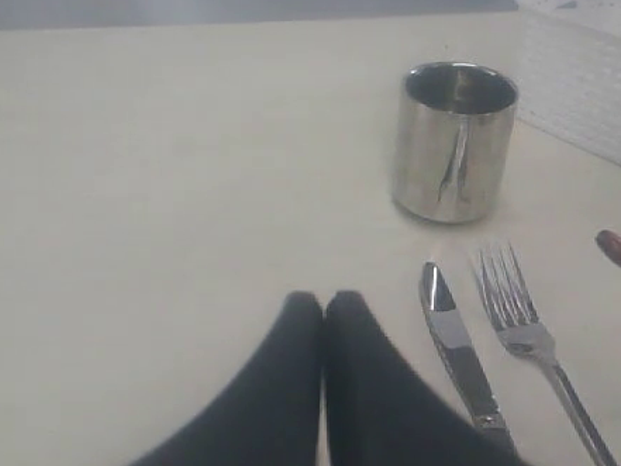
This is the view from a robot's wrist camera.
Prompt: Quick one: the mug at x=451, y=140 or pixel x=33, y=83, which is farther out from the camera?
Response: pixel x=33, y=83

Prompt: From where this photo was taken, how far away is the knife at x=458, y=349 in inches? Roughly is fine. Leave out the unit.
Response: 14

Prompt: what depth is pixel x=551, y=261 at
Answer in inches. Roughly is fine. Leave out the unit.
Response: 16

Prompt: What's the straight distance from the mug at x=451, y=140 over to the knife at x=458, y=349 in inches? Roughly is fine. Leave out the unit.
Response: 5

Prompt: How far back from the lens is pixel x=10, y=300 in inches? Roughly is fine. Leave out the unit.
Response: 15

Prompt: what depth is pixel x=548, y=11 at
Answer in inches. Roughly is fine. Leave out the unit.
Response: 18

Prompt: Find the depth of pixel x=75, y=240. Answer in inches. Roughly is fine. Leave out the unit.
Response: 17

